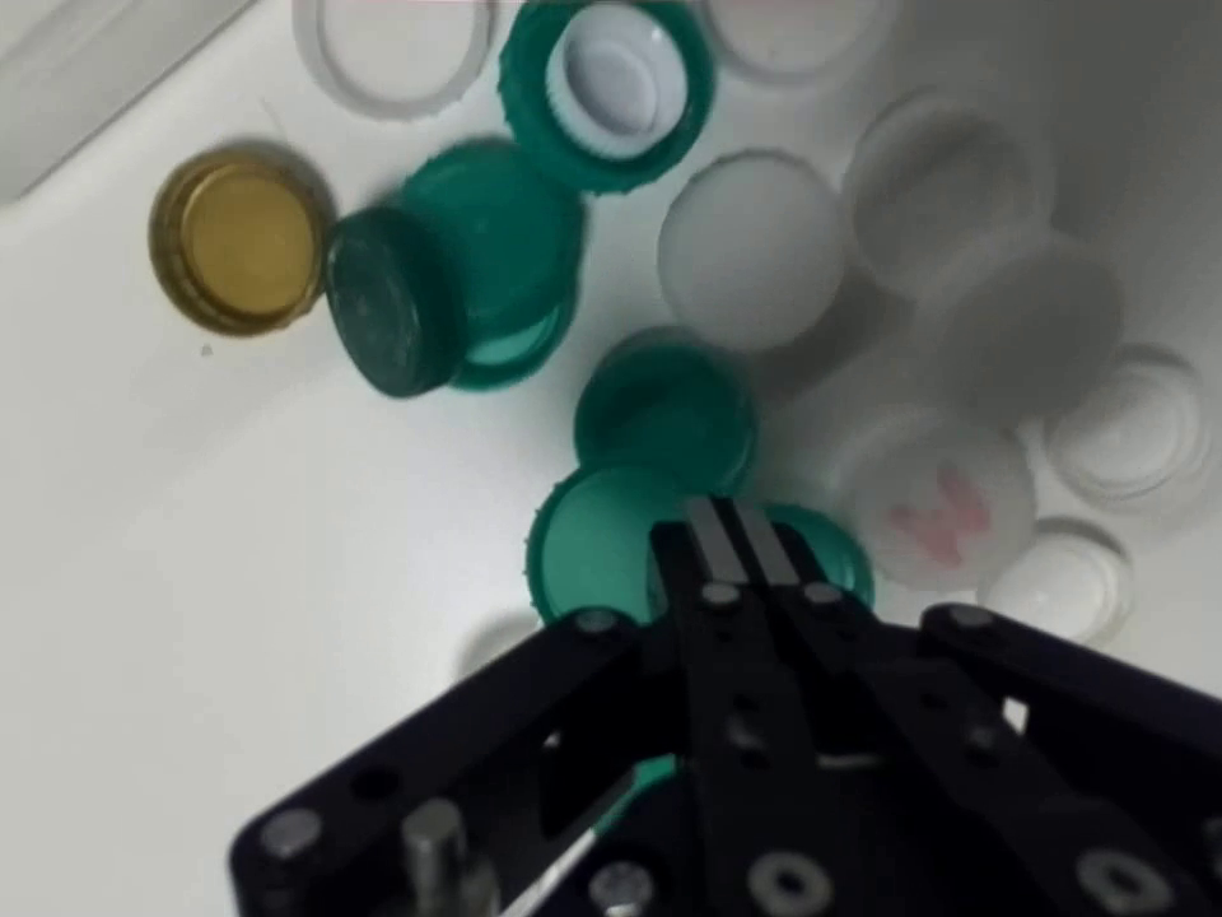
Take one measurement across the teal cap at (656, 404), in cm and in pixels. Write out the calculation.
Physical size: about 3.9 cm
Edge pixels: (586, 386), (757, 431)
Size in pixels = sqrt((757 - 586)^2 + (431 - 386)^2) = 177 px
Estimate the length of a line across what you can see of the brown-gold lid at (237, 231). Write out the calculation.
Physical size: about 4.1 cm
Edge pixels: (228, 333), (245, 151)
Size in pixels = sqrt((245 - 228)^2 + (333 - 151)^2) = 183 px
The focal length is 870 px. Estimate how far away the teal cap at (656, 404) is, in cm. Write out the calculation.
Depth = focal length * physical size / size in pixels = 870 * 3.9 / 177 = 19.2 cm
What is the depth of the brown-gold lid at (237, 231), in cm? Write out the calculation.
Depth = focal length * physical size / size in pixels = 870 * 4.1 / 183 = 19.5 cm
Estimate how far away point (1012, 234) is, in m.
0.182
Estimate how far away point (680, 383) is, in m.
0.194
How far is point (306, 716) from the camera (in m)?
0.233
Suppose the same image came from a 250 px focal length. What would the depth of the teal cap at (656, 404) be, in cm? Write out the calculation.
Depth = focal length * physical size / size in pixels = 250 * 3.9 / 177 = 5.5 cm
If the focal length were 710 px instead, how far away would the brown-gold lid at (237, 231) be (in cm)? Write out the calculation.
Depth = focal length * physical size / size in pixels = 710 * 4.1 / 183 = 15.9 cm
